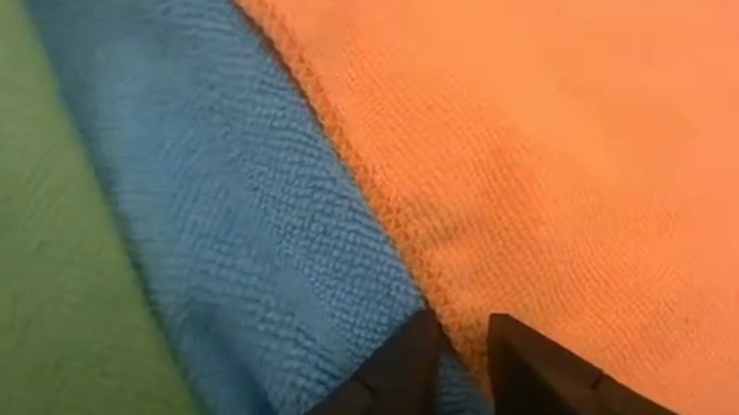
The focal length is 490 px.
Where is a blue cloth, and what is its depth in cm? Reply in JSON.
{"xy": [280, 283], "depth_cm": 8.8}
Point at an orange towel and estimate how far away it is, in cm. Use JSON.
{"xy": [612, 129], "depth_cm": 12.9}
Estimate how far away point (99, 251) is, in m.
0.09
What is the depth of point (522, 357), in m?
0.08
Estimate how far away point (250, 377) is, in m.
0.09
